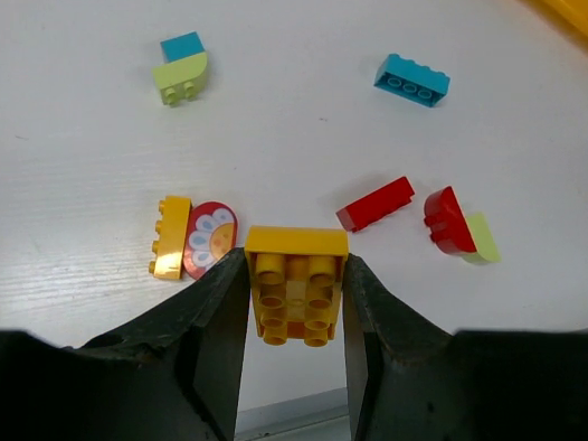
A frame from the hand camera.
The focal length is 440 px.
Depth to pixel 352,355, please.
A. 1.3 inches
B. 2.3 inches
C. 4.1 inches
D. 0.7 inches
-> C
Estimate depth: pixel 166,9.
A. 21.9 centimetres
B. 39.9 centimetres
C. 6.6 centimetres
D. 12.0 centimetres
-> B
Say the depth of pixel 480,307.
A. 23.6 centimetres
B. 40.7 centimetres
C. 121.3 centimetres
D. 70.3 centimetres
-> B
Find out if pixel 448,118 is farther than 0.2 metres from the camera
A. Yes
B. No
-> A
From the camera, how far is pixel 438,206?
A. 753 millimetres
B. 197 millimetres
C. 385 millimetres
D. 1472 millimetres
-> C
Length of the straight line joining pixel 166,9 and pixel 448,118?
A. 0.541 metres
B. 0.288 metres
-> B
